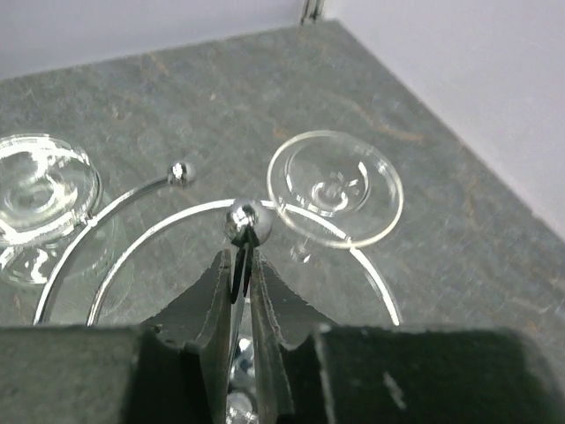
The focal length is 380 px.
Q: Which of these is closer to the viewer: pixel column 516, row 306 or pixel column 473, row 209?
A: pixel column 516, row 306
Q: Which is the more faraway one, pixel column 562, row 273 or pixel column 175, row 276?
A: pixel column 562, row 273
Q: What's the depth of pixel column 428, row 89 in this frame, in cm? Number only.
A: 65.2
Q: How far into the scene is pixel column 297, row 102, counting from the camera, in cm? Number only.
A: 61.4
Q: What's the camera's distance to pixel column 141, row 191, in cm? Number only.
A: 46.1
